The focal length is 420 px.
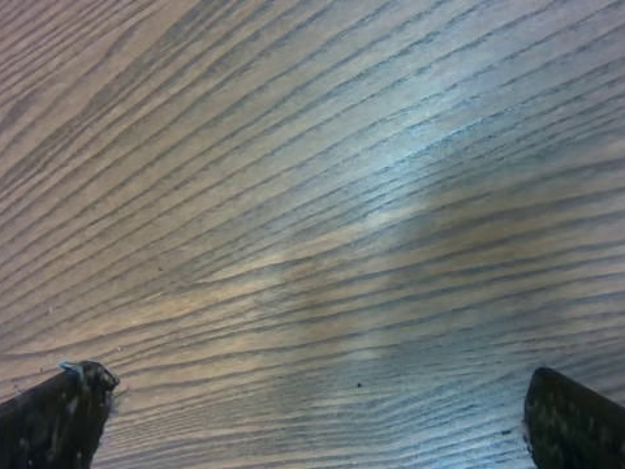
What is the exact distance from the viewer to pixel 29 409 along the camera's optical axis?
7.1cm

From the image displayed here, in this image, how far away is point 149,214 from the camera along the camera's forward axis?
0.20 metres

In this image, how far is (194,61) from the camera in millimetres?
187

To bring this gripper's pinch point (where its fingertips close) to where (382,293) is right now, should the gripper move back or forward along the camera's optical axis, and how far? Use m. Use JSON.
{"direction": "forward", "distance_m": 0.076}

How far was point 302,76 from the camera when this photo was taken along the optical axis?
0.563ft

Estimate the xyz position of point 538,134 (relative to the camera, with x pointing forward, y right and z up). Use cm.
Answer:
(14.7, 8.0, 3.5)

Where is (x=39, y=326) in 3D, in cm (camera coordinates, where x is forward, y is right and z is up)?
(23.4, -15.0, -5.0)

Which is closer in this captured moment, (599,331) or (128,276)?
(599,331)

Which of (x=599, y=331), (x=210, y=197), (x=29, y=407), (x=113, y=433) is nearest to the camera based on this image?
(x=29, y=407)

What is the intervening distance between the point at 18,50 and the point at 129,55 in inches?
2.72

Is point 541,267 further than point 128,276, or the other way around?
point 128,276

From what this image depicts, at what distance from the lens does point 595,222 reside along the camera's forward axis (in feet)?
0.47

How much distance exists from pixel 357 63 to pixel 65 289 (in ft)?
0.61

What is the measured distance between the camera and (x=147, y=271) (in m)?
0.21

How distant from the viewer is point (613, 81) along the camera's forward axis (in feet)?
0.45

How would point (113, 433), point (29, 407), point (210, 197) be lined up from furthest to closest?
point (113, 433) → point (210, 197) → point (29, 407)

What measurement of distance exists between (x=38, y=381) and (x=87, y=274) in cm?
7.6

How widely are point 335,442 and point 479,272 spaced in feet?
0.32

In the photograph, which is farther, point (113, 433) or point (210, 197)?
point (113, 433)

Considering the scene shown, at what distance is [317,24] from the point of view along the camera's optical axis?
167mm

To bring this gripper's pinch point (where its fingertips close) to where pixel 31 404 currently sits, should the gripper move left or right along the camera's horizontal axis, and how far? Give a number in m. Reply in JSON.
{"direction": "left", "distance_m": 0.050}

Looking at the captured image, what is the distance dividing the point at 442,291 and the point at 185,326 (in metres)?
0.12

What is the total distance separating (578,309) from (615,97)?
74 millimetres

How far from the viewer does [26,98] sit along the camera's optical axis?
0.22 m

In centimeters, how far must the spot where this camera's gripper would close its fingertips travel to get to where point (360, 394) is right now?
9.3

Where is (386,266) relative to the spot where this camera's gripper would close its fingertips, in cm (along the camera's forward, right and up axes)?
(7.5, 2.8, 2.2)

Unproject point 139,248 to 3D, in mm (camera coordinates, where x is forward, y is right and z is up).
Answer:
(207, -84, -7)
